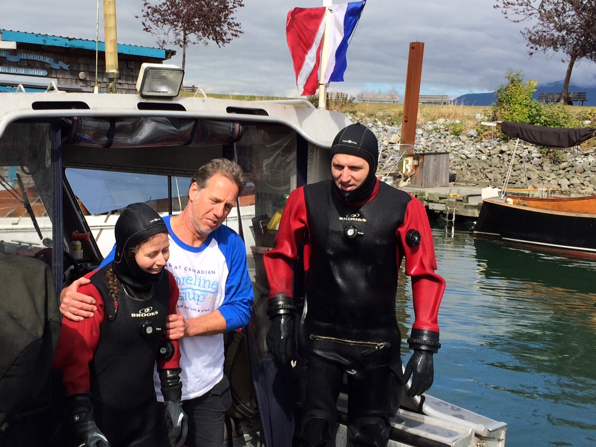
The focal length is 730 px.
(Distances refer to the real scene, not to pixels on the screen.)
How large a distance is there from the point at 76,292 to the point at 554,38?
1248 inches

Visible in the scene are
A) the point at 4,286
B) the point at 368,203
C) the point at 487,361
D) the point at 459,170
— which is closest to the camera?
the point at 4,286

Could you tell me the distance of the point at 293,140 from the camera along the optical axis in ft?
12.1

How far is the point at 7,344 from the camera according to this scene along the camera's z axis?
2072mm

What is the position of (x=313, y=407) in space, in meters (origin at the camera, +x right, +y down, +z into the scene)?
(0.07, 0.80, 3.18)

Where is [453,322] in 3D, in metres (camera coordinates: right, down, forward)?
(2.60, 1.67, 12.62)

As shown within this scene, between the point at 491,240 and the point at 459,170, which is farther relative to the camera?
the point at 459,170

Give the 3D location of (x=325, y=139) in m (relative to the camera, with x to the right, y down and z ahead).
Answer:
(0.13, -0.41, 3.59)

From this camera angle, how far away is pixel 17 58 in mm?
14329

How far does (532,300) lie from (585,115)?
55.1 feet

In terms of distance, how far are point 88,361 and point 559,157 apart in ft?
90.5

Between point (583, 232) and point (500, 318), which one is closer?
point (500, 318)

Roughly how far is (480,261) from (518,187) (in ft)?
28.8

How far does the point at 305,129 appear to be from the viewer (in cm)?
352

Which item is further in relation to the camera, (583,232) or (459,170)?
(459,170)

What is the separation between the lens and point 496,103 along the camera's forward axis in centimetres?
3073

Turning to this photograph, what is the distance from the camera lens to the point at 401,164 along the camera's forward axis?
70.7ft

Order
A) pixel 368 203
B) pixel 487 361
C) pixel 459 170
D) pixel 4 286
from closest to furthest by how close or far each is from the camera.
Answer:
pixel 4 286 < pixel 368 203 < pixel 487 361 < pixel 459 170

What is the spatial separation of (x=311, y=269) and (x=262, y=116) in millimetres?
735

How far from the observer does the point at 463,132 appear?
3035 cm

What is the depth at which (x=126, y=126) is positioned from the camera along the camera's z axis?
2976mm

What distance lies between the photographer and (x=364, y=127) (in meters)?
3.22

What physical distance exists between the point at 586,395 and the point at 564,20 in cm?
2486
